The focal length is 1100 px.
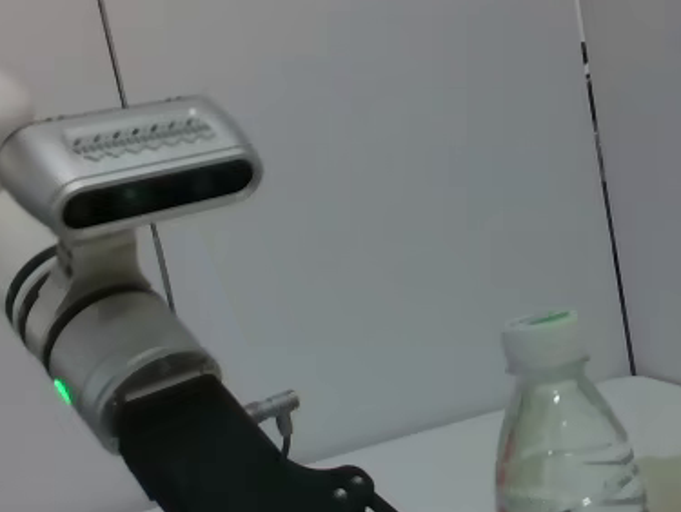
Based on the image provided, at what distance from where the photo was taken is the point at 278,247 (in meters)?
0.93

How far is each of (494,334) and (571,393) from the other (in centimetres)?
57.1

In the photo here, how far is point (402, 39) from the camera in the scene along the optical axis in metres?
0.94

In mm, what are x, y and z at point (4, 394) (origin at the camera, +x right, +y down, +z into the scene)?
(-255, 107, 870)

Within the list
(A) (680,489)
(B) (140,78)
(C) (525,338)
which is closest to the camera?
(C) (525,338)

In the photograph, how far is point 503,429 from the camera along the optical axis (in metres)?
0.43

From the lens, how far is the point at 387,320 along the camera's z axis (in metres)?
0.95

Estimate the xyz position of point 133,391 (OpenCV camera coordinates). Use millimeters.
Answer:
(-82, 54, 448)

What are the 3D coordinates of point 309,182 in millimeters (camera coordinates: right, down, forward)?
(-25, -61, 930)

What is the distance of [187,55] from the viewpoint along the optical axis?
89.9 centimetres

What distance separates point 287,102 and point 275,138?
3.1cm

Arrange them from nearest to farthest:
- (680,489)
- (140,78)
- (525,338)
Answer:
(525,338)
(680,489)
(140,78)

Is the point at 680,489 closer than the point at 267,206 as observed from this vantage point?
Yes

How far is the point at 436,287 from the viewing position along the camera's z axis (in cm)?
96.4

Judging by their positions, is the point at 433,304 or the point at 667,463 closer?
the point at 667,463

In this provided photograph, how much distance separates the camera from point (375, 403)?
95.6cm

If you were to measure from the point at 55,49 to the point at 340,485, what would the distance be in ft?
1.79

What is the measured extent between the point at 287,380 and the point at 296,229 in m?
0.13

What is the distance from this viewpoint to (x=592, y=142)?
98.9cm

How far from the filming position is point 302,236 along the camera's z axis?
932mm

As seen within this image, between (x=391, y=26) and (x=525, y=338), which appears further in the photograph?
(x=391, y=26)

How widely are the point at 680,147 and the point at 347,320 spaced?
311mm
